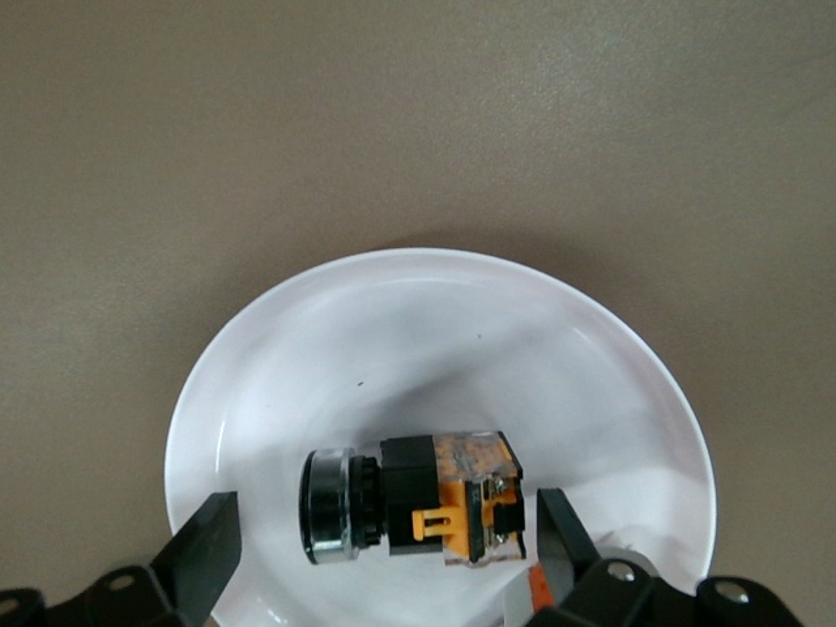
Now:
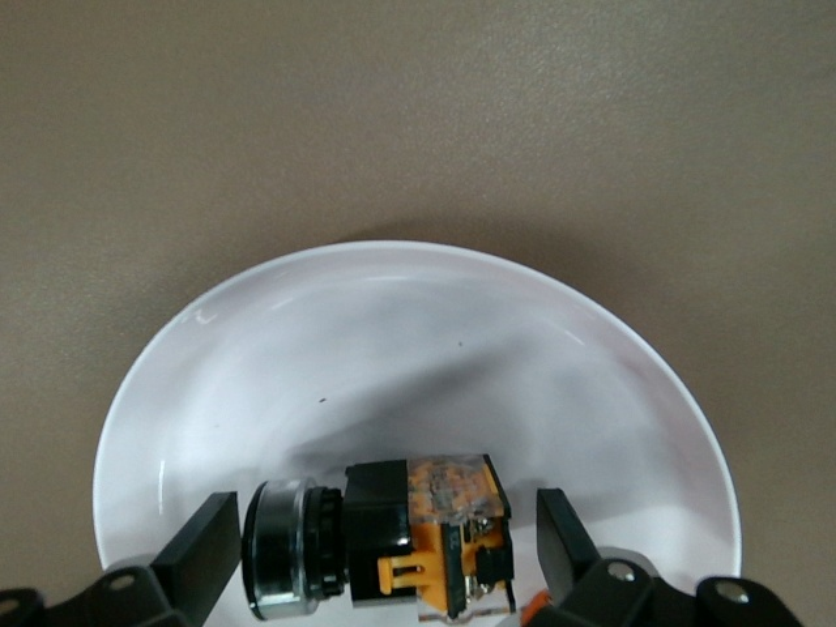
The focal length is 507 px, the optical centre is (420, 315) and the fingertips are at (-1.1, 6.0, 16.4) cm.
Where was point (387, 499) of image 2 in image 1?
[418, 465]
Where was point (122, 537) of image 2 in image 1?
[184, 500]
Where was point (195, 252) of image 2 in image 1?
[253, 256]
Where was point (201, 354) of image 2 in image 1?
[257, 345]
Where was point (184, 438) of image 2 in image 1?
[240, 416]
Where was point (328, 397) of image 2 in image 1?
[365, 381]
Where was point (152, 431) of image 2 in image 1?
[213, 409]
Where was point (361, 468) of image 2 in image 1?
[393, 441]
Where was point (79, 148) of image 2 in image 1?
[157, 166]
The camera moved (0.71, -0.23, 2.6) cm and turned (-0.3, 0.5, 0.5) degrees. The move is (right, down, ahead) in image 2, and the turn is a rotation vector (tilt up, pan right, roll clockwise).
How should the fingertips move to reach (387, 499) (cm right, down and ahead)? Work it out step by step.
Same point in image 1: (418, 465)
Lens distortion: small
With the camera's turn undone = (418, 465) rotated by (0.3, -0.5, -0.5) degrees = (415, 462)
Disparity in y = 462 - 499 = -37 px
Pixels from centre = 462 - 315 = 147 px
Depth = (focal length * move down - pixels from centre * move ahead) / disparity = (507 * (-0.23) - 147 * 2.6) / (-37) = (-116.61 - 382.2) / (-37) = -498.81 / (-37) = 13.5 cm
Right of the camera = (x - centre x) * depth / focal length = (387 - 420) * 13.5 / 507 = -0.9 cm
Down from the camera = (y - centre y) * depth / focal length = (499 - 315) * 13.5 / 507 = 4.9 cm
Offset = (right, down, depth) - fingertips = (-0.9, 4.9, 13.5) - (-1.1, 6.0, 16.4) = (0.2, -1.1, -2.9) cm
Between the fingers? maybe
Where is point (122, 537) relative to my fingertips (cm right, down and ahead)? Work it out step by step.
Same point in image 1: (184, 500)
Lens distortion: small
With the camera's turn undone = (184, 500) rotated by (0.3, -0.5, -0.5) degrees = (181, 500)
Disparity in x = 181 - 122 = 59 px
Pixels from centre = 181 - 420 = -239 px
Depth = (focal length * move right - pixels from centre * move ahead) / disparity = (507 * 0.71 - (-239) * 2.6) / 59 = (359.97 - (-621.4)) / 59 = 981.37 / 59 = 16.6 cm
Right of the camera ~ -9.9 cm
Down from the camera ~ 7.4 cm
Offset = (right, down, depth) - fingertips = (-9.9, 7.4, 16.6) - (-1.1, 6.0, 16.4) = (-8.8, 1.4, 0.2) cm
Between the fingers? no
